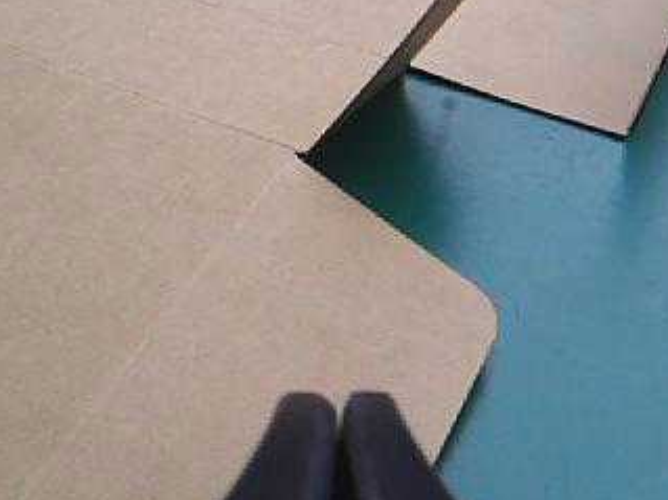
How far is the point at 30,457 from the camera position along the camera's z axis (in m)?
0.31

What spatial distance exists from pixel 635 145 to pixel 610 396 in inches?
5.39

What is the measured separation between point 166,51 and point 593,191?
19.6 centimetres

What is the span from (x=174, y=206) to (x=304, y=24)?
139 mm

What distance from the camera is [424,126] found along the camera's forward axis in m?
0.43

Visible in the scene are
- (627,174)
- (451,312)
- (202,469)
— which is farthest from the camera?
(627,174)

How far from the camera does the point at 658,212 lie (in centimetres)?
40.4

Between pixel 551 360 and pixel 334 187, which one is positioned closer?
pixel 551 360

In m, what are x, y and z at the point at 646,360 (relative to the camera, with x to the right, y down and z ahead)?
(0.104, 0.037, 0.350)

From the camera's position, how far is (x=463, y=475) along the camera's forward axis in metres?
0.31

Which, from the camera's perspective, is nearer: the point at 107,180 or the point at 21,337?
the point at 21,337

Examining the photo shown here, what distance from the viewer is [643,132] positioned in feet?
1.44

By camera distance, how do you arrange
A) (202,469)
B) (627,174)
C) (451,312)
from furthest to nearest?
(627,174), (451,312), (202,469)

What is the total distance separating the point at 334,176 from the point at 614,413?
0.14 m

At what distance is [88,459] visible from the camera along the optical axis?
12.09 inches

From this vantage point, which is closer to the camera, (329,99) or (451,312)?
(451,312)

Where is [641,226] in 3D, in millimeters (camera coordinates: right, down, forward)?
(118, -9, 398)

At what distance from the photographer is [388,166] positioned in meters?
0.41

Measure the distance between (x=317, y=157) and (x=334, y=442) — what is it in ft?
1.03

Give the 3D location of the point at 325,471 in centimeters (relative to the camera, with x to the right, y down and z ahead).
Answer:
(-0.1, 2.1, 9.9)

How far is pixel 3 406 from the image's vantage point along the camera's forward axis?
0.32 metres

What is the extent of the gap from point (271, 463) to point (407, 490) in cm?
1.4

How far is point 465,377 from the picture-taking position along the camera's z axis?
338mm
